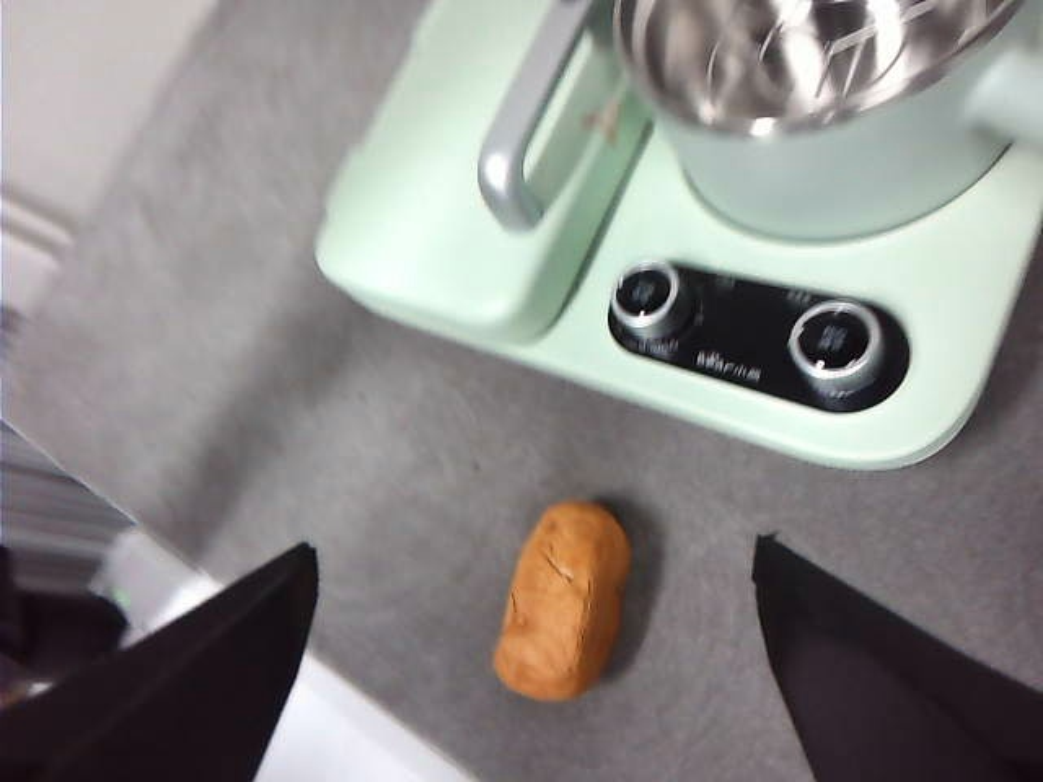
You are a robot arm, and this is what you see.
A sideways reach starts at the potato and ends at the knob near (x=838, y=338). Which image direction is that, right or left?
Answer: right
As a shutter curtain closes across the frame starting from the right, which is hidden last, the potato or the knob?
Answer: the potato
